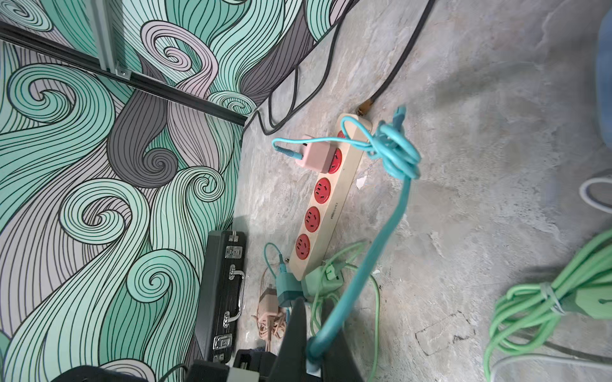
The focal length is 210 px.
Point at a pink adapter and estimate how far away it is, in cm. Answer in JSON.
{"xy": [317, 152], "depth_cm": 29.1}
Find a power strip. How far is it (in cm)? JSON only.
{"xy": [332, 186], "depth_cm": 30.9}
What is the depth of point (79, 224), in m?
0.55
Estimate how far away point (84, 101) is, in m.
0.59
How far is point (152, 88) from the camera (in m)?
0.67
